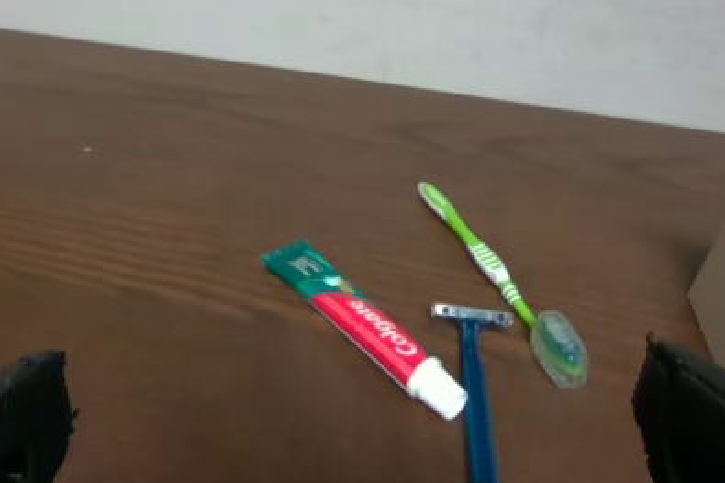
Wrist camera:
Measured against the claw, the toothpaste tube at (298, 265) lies left.
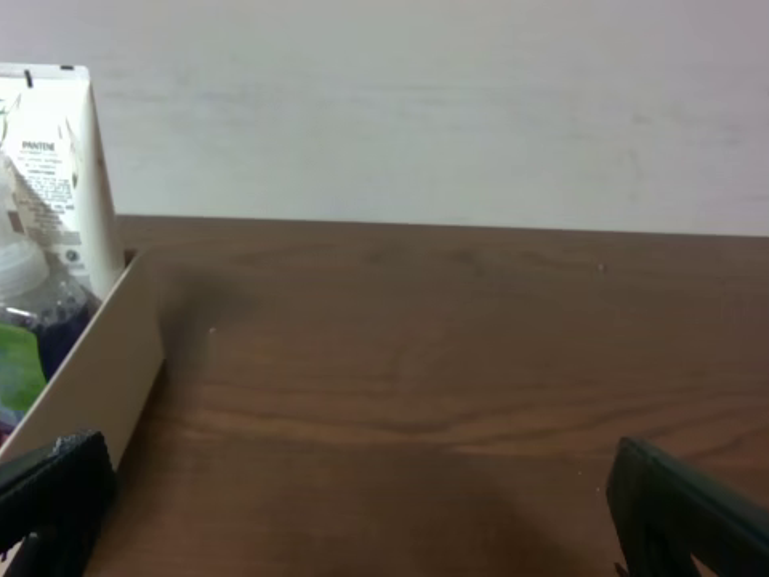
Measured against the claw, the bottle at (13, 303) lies left.
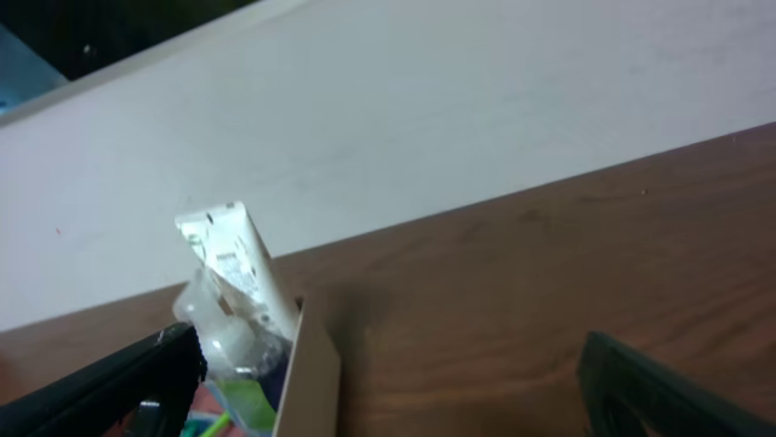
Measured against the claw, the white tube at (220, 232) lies left.
